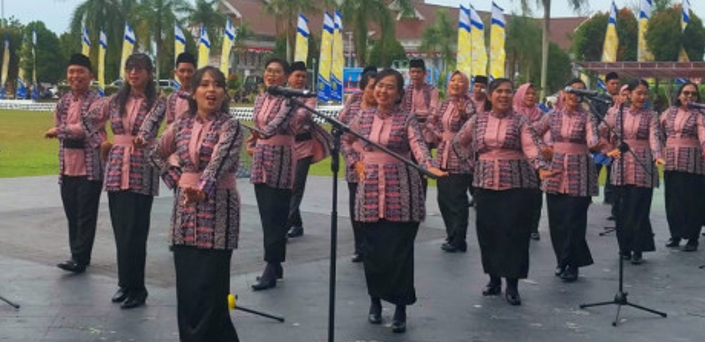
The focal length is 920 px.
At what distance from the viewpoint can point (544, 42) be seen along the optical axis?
42.5m

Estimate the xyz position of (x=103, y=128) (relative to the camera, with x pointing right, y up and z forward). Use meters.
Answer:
(-2.03, 0.35, 7.33)

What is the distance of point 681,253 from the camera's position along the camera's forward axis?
31.6ft

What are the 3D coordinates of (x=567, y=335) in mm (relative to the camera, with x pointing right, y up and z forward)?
(1410, -1076, 6195)

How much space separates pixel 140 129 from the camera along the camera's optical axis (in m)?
6.49

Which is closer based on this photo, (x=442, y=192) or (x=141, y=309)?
(x=141, y=309)

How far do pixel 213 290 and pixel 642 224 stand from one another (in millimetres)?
5396

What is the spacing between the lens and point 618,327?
6438 mm

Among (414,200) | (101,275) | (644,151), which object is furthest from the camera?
(644,151)

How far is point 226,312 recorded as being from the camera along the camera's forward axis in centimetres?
496

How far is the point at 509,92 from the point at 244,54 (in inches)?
2420

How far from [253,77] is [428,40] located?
1530 cm

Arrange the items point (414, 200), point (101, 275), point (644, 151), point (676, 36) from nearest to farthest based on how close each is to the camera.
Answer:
point (414, 200) → point (101, 275) → point (644, 151) → point (676, 36)

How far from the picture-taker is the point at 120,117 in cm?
674

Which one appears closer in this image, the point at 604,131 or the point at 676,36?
the point at 604,131

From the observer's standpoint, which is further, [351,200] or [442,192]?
[442,192]

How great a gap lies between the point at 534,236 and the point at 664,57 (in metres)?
45.1

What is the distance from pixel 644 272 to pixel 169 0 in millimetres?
47634

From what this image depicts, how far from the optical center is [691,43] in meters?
52.5

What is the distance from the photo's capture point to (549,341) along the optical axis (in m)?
6.02

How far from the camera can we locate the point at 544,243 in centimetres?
993

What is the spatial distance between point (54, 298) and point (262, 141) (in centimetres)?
202

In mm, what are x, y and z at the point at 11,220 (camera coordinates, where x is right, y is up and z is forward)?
(-3947, -572, 10393)
